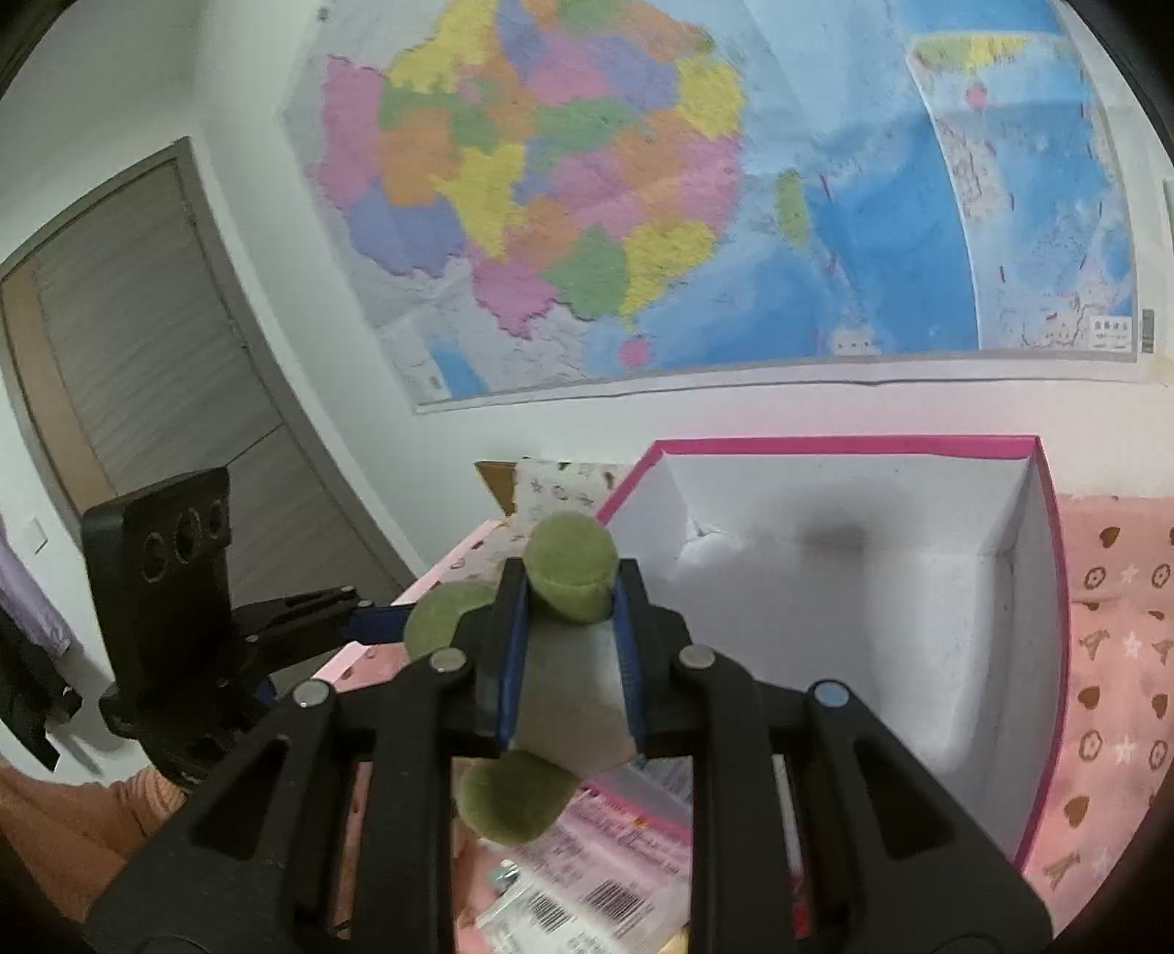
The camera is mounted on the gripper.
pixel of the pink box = 843,444
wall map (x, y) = 660,183
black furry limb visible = 0.
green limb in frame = 1.
